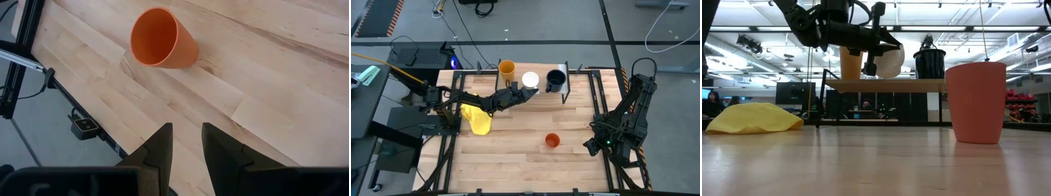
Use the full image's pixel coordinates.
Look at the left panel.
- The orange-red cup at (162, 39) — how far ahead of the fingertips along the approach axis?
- Around 22.3cm.
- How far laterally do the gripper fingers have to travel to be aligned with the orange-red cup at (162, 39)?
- Left 2.7cm.
